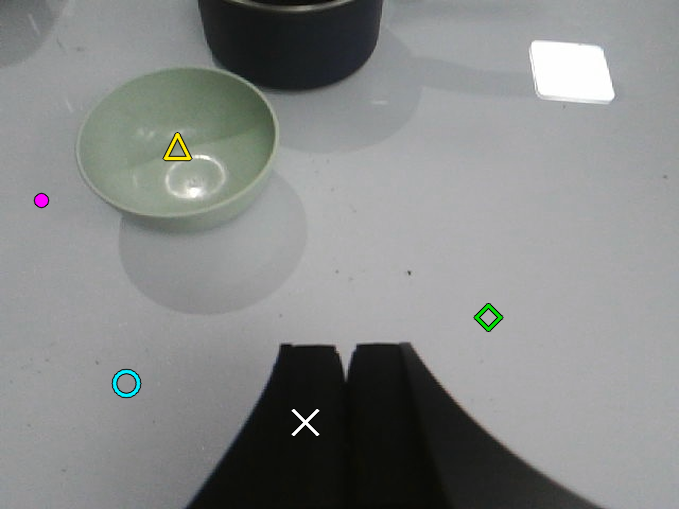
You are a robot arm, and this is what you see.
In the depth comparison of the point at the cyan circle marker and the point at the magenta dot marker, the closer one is the point at the cyan circle marker.
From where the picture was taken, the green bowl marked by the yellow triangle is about 431 mm away.
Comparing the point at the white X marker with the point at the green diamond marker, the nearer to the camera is the point at the white X marker.
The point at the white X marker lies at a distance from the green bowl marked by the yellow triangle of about 382 mm.
